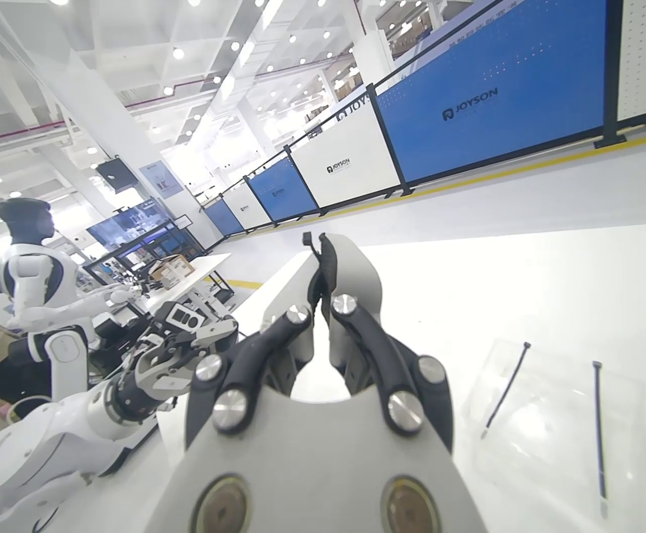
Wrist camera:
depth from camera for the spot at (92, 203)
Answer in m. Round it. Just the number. 4.58
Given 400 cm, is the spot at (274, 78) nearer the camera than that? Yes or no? No.
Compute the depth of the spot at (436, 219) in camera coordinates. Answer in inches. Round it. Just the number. 71
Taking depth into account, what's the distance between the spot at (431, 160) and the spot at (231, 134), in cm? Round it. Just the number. 560
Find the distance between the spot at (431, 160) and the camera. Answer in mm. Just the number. 2241
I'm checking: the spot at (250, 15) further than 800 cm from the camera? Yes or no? No.
